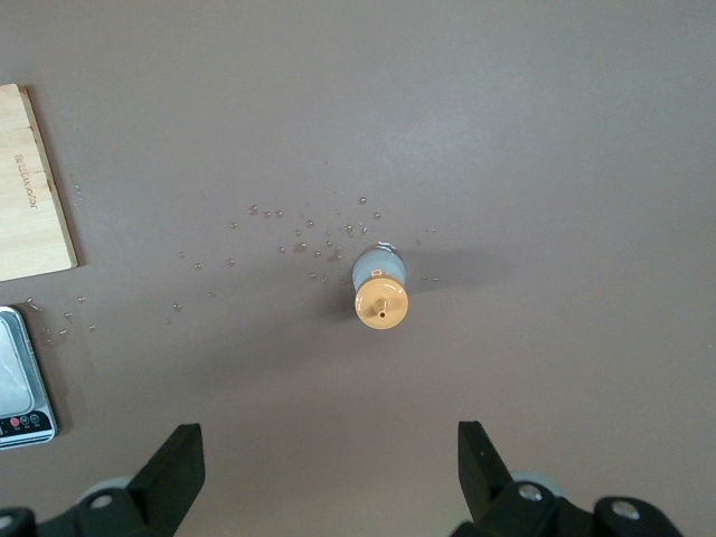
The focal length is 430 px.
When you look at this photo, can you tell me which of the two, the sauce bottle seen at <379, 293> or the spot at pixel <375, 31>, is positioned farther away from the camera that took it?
The spot at pixel <375, 31>.
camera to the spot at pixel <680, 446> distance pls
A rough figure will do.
About 25 inches.
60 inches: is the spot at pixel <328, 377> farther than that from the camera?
No.
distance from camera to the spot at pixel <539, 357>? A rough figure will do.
About 24 inches.
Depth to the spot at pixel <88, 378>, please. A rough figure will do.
About 25 inches.
